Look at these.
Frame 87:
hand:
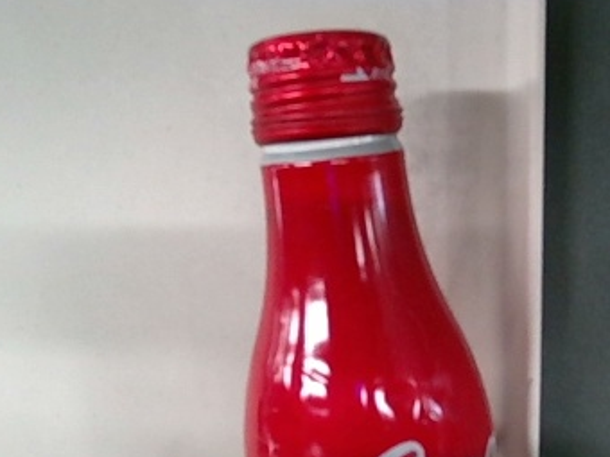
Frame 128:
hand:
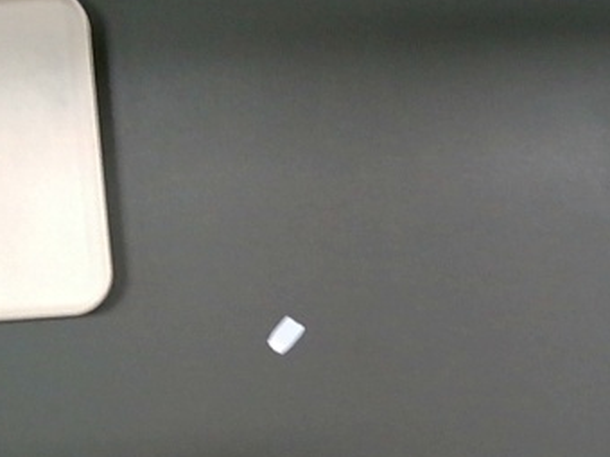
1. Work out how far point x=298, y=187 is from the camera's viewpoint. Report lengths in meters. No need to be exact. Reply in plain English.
Roughly 0.59 m.
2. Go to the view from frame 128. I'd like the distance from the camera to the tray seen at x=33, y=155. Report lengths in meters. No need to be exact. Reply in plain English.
Roughly 0.63 m.
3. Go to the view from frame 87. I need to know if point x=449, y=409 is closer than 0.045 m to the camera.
no
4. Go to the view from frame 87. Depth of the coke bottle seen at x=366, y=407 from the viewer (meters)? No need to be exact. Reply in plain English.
Close to 0.11 m.
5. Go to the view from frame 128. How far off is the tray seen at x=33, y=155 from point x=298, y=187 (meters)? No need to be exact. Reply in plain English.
roughly 0.23 m
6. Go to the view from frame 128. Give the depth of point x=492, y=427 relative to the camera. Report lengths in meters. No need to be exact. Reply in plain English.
Somewhere near 0.55 m.
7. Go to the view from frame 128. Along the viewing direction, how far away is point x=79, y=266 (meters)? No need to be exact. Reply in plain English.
Looks like 0.61 m.
